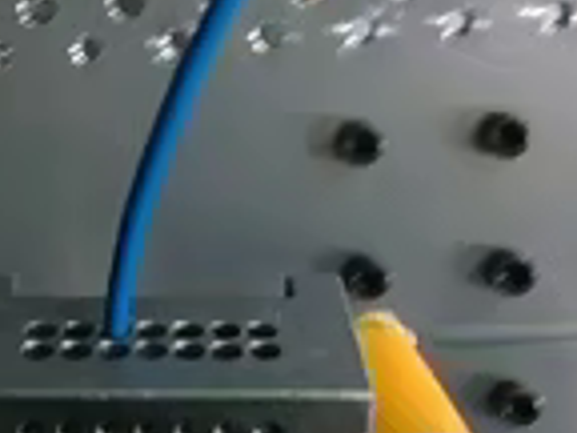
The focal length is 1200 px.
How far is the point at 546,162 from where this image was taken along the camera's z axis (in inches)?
10.53

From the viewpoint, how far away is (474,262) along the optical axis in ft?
0.891

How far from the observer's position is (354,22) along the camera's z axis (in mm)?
262

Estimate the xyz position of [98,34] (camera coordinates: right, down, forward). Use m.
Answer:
(-0.042, -0.040, 0.261)

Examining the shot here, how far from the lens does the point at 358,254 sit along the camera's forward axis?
0.889 ft

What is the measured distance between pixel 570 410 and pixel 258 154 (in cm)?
8.9

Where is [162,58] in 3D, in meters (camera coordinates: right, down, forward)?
(-0.028, -0.035, 0.263)

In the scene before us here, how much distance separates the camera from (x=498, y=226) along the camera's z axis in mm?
270

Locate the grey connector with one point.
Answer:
(154, 366)

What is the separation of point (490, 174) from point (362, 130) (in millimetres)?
29

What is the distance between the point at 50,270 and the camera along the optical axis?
0.271m

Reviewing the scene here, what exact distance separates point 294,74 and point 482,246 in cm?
5.6

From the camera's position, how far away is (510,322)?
0.274 meters

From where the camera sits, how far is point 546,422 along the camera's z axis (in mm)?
279

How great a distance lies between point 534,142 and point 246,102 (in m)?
0.062
